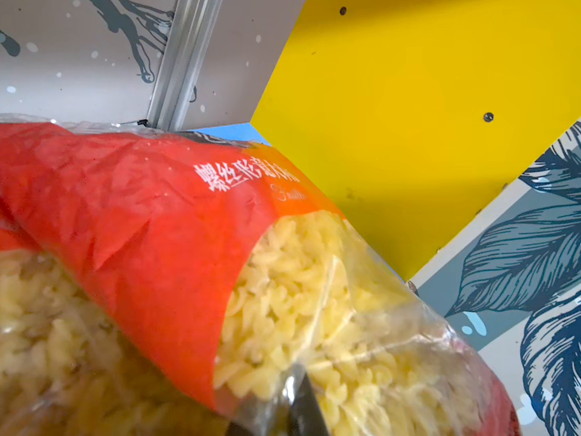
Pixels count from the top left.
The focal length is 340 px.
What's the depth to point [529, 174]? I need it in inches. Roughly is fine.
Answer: Approximately 13 in
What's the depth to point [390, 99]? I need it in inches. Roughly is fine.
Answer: Approximately 10 in
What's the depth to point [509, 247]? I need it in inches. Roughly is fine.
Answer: Approximately 14 in
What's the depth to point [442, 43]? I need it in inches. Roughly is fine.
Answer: Approximately 9 in
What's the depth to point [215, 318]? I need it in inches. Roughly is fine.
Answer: Approximately 4 in
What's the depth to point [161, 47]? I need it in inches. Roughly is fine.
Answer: Approximately 18 in
